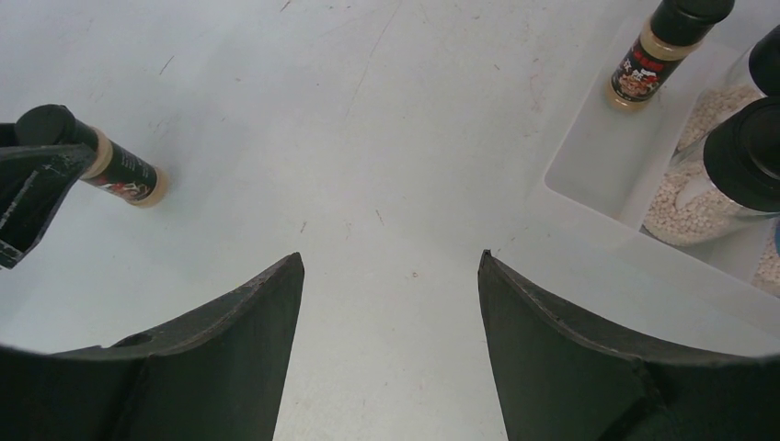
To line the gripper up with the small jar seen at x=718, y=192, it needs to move 20 cm right.
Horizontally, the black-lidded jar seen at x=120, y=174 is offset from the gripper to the left.
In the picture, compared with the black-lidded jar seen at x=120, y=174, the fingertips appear lower.
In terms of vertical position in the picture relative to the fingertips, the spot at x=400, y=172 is further up.
